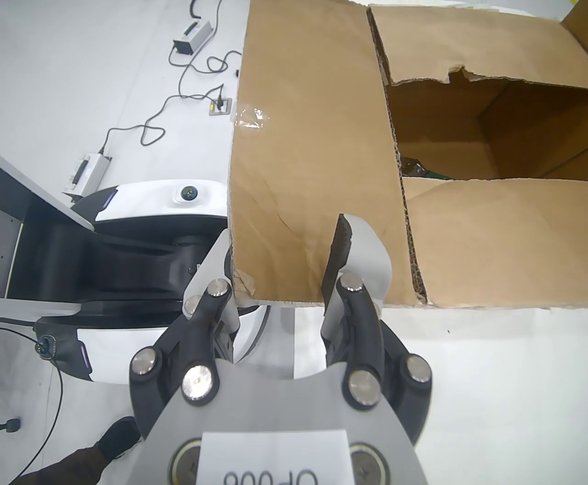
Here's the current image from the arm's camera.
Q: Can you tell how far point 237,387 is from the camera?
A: Approximately 5.7 centimeters
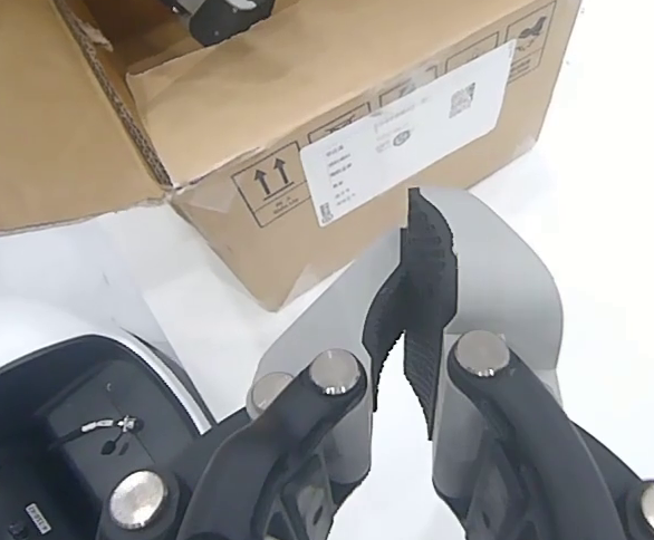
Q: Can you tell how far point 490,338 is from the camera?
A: Approximately 8.6 centimeters
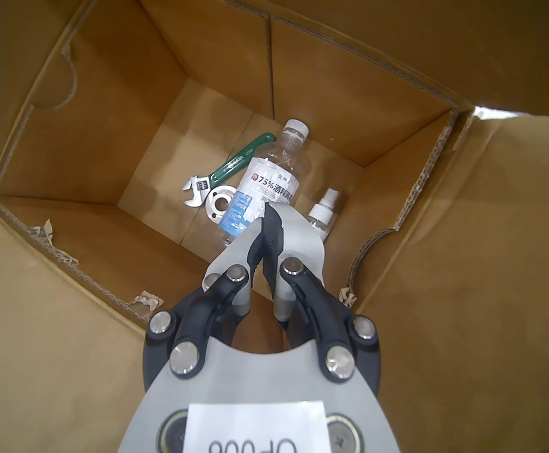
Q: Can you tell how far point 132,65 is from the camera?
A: Approximately 21.5 centimeters
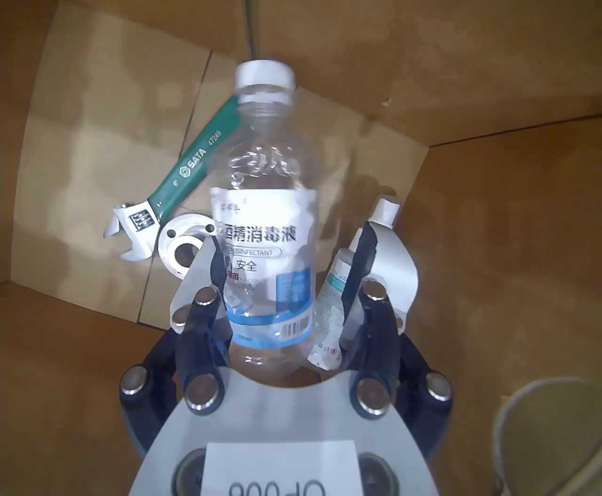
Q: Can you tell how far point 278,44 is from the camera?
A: Approximately 11.3 centimeters
